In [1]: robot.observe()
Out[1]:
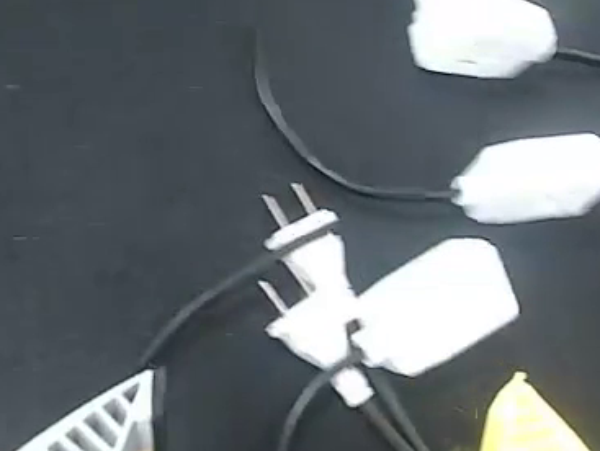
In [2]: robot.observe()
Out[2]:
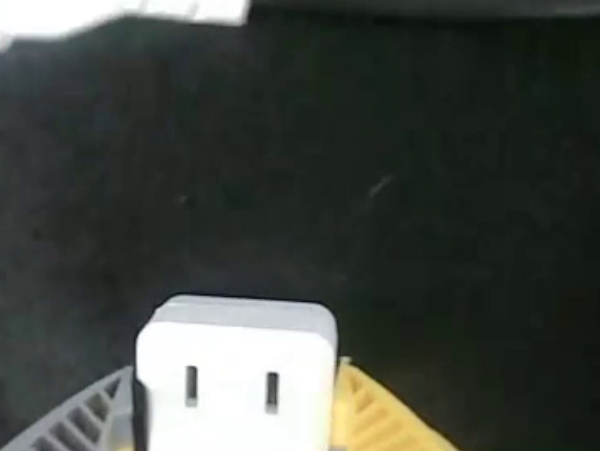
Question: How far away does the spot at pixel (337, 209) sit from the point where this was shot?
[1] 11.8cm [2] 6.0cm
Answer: 1

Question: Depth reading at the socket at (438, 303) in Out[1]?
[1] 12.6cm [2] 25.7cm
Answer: 2

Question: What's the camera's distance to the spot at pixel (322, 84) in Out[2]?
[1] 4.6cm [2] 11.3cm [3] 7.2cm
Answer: 2

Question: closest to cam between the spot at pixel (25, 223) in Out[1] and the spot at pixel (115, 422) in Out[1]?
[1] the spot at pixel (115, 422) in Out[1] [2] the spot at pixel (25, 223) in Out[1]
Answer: 1

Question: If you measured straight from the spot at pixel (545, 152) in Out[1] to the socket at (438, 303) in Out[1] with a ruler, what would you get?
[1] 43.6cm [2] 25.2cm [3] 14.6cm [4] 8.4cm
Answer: 4

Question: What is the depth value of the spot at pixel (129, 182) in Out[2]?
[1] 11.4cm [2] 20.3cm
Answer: 1

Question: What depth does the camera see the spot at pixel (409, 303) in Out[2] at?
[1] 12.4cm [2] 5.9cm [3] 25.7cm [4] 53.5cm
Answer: 1

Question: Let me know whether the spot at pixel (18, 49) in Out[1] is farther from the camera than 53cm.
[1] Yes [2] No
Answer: 2

